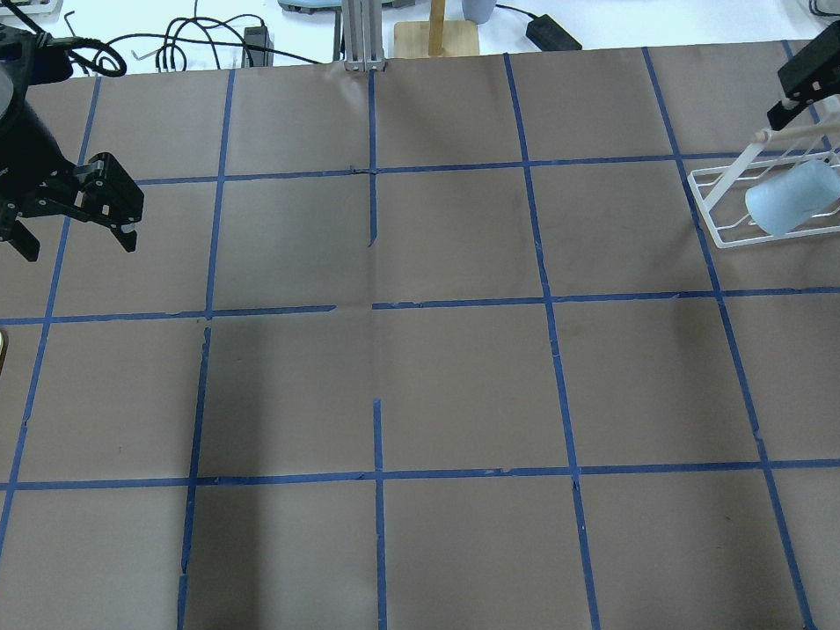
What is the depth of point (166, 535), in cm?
77.0
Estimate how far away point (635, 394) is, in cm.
80.9
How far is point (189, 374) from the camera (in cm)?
86.0
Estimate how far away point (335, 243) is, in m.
0.931
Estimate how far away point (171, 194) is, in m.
0.989
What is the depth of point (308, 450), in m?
0.802
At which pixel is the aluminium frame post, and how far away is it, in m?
(361, 20), 0.973 m
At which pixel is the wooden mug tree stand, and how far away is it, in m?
(437, 36), 1.141 m
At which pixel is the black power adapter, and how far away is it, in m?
(548, 35), 1.156 m
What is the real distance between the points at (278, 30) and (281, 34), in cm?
1.3
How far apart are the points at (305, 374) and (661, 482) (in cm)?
47.6
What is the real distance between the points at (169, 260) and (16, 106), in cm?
53.1
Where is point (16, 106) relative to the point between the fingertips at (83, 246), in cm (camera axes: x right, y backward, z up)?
2.3, 15.0, 7.7
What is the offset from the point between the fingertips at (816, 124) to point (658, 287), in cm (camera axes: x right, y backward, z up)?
-0.3, -29.9, -13.7
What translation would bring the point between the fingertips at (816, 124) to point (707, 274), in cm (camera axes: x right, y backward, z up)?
6.9, -30.3, -11.9
